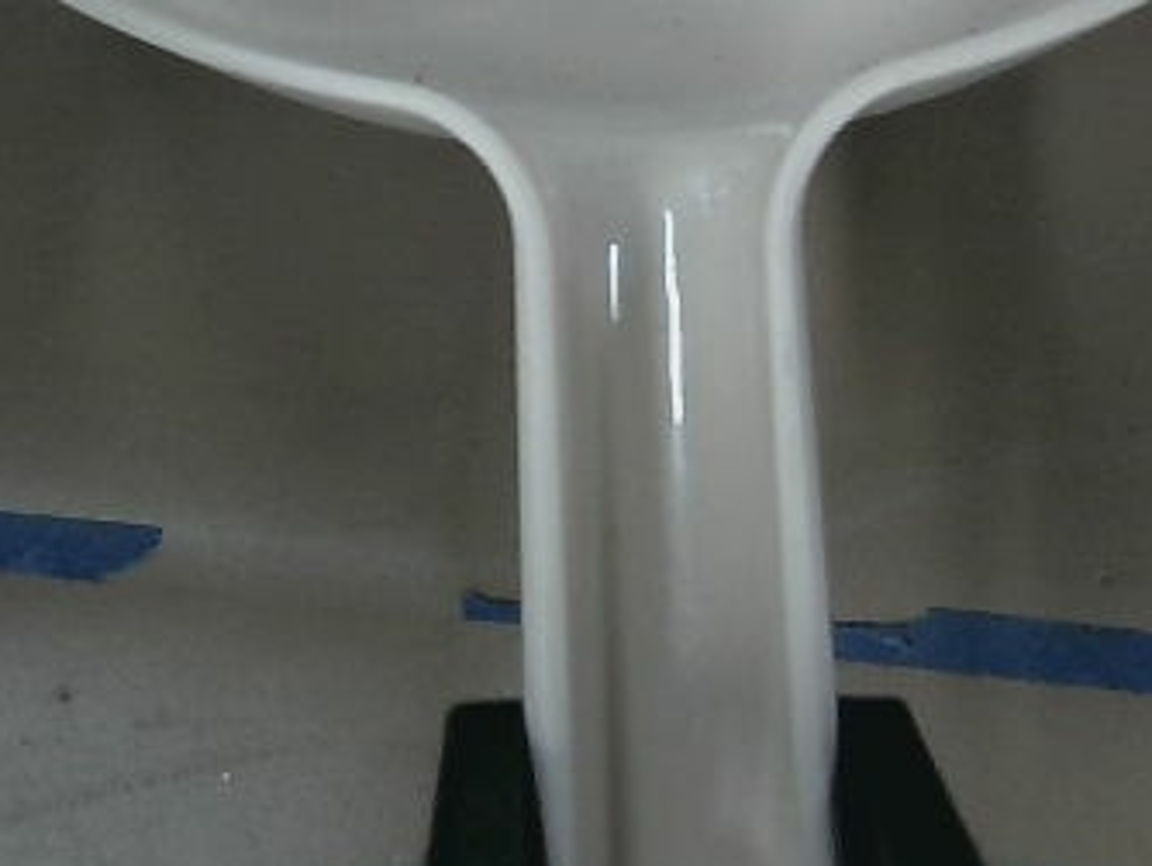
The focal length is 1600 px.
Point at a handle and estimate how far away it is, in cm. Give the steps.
Location: (667, 446)
Edge pixels: (524, 602), (820, 586)
Span in the image = √((820 - 524)² + (602 - 586)²) = 296 px
Actual span ≈ 3.0 cm
Distance from the camera = focal length × actual span / span in the image = 1600 × 3.0 / 296 = 16.2 cm
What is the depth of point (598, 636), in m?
0.16
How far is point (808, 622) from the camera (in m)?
0.16
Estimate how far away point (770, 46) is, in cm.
24.9
